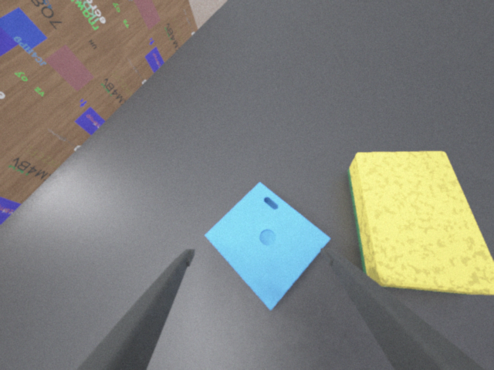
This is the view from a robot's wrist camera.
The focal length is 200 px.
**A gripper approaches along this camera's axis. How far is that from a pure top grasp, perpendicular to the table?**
about 29 degrees

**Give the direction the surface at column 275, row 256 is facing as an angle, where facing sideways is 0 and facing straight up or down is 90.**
about 90 degrees

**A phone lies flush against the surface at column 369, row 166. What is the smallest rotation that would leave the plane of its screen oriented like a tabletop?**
about 0 degrees

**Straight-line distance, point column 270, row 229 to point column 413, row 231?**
about 0.10 meters

